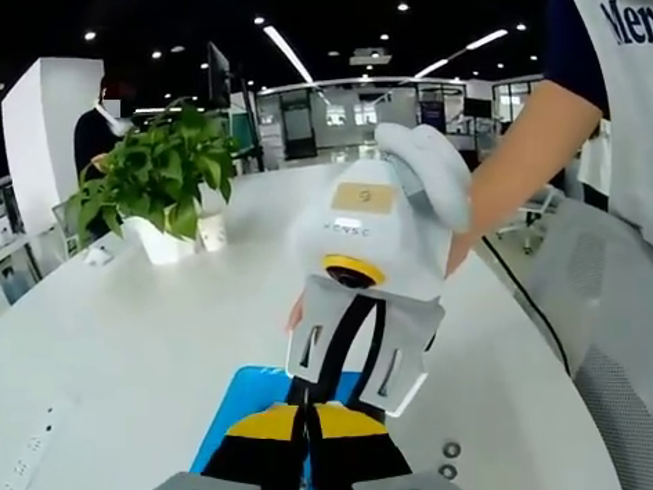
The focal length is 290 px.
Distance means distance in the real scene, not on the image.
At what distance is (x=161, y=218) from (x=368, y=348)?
1.349ft

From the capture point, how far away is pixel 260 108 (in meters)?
5.639

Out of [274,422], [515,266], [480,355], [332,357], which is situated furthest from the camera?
[515,266]

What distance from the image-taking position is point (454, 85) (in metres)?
5.044

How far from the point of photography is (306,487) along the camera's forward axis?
156 mm

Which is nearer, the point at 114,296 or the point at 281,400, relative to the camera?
the point at 281,400

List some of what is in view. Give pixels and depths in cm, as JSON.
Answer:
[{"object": "container", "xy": [245, 399], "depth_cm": 21.2}]

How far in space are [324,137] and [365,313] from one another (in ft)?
19.788

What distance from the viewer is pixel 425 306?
152mm

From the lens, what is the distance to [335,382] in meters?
0.164

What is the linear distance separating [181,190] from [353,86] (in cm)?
588.3

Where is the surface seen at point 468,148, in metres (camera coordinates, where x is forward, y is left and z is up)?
(4.364, -2.405, 1.667)

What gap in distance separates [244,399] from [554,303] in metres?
0.383

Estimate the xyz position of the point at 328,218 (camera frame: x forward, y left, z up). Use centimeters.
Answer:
(11.6, -0.1, 1.1)

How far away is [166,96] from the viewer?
173.98 inches

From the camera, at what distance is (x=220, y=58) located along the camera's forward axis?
1394mm

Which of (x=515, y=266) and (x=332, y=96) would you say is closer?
(x=515, y=266)

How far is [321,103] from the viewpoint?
5.541 metres
